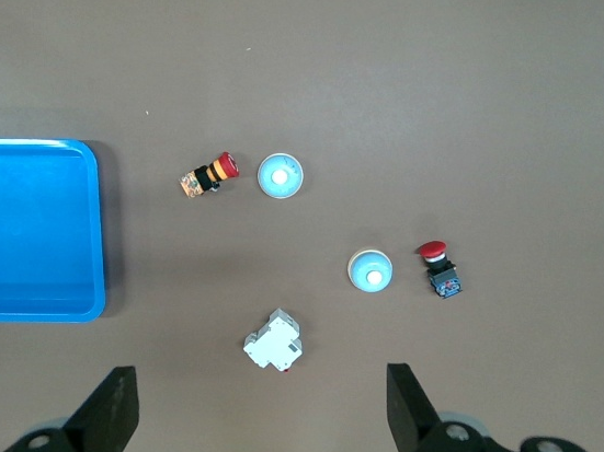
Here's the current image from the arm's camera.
Query: If I'm looking through this camera, how far away is the bells seen at <280, 176>?
Options: 1211 millimeters | 570 millimeters
Result: 570 millimeters
Query: If I'm looking through this camera, how far away is point <291, 148>?
Options: 285 millimeters | 598 millimeters | 1256 millimeters
Result: 598 millimeters
Query: If I'm looking through this camera, how far away is point <132, 324>?
Options: 641 millimeters | 204 millimeters | 362 millimeters | 1135 millimeters
Result: 641 millimeters
Query: If I'm looking through this camera, how far away is point <382, 281>?
Options: 354 millimeters | 119 millimeters | 611 millimeters | 205 millimeters
Result: 611 millimeters
Query: If I'm looking through this camera, how far away is point <235, 4>?
Options: 828 millimeters | 1225 millimeters | 559 millimeters
Result: 559 millimeters
Query: If I'm looking through this camera, how far away is point <226, 117>?
Options: 587 millimeters | 1112 millimeters
Result: 587 millimeters
